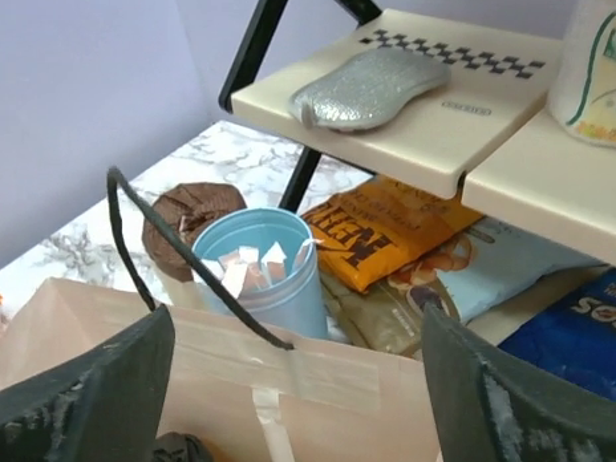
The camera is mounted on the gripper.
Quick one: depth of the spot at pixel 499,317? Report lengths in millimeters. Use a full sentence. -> Along the camera's viewing axis, the spot at pixel 499,317 is 499 mm out.
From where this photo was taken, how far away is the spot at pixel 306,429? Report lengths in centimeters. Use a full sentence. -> The z-distance from the camera to the spot at pixel 306,429 is 27.1 cm.
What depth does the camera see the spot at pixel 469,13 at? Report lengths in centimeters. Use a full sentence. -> From the viewpoint of this photo, the spot at pixel 469,13 is 58.0 cm away.
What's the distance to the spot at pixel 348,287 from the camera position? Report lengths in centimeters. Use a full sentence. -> From where the picture was taken, the spot at pixel 348,287 is about 52.1 cm away.
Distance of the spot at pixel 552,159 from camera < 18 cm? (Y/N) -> N
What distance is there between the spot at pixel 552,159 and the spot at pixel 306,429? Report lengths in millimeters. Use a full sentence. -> A string stretched from the spot at pixel 552,159 to the spot at pixel 306,429 would measure 240 mm.
